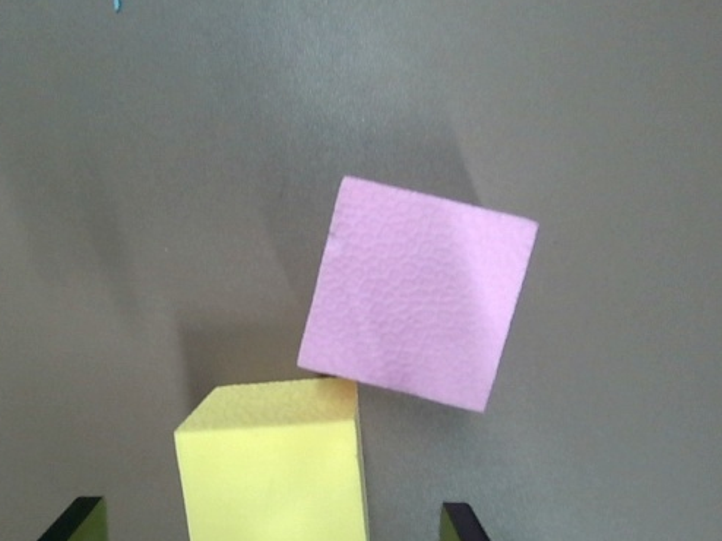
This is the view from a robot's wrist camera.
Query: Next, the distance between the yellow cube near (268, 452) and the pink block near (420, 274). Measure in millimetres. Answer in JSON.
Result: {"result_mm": 75}
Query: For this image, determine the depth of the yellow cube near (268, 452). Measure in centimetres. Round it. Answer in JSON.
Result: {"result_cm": 18}
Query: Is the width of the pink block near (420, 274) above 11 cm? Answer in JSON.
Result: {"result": false}
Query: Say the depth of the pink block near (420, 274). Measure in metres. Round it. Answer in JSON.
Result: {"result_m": 0.17}
